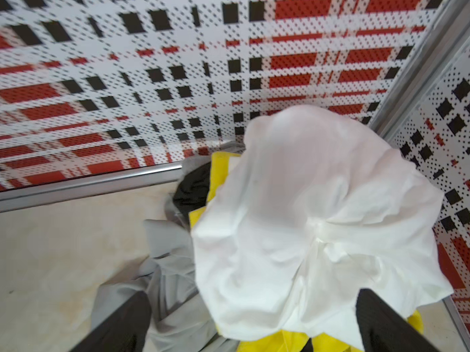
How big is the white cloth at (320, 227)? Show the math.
True size ~ 22.5 cm
Endpoints: (193, 241), (437, 216)
Apparent size = sqrt((437 - 193)**2 + (241 - 216)**2) = 245 px
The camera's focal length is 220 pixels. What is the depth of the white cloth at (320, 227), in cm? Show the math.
Depth = focal length * true size / apparent size = 220 * 22.5 / 245 = 20.2 cm
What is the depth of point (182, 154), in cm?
46.1
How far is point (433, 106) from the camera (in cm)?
35.9
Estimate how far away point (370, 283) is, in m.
0.194
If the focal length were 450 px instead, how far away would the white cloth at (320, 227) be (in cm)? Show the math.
Depth = focal length * true size / apparent size = 450 * 22.5 / 245 = 41.3 cm
